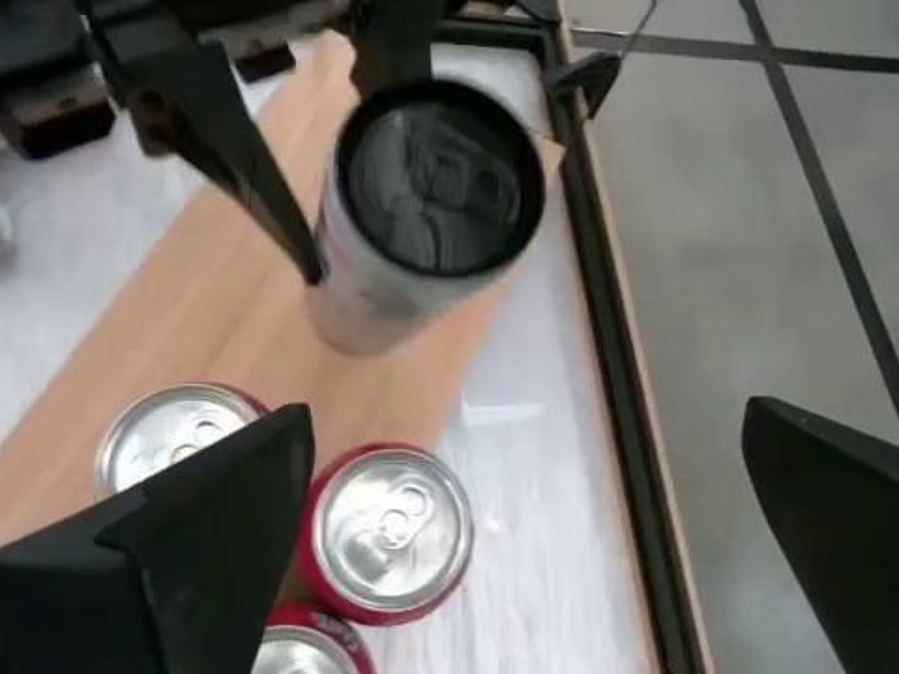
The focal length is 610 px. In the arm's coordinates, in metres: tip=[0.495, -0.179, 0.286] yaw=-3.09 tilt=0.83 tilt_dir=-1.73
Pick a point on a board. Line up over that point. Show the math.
Board: pixel (190, 307)
Spot straight below the gripper: (423, 533)
Error right in the image ~ -0.120 m
Error up in the image ~ 0.130 m
Image right, in the arm's axes = (cos(yaw), sin(yaw)) = (cos(-3.09), sin(-3.09)) = (-0.999, -0.052)
Image up, in the arm's axes = (-sin(yaw), cos(yaw)) = (0.052, -0.999)
Move = error right * image right + error up * image up = -0.120 * (-0.999, -0.052) + 0.130 * (0.052, -0.999) = (0.127, -0.124) m
Target = tip + move = (0.495, -0.179) + (0.127, -0.124) = (0.622, -0.303) m
Distance to move = sqrt(0.127**2 + (-0.124)**2) = 0.177 m
Already lined up (within 0.02 m)? 0.177 >= 0.02, so no
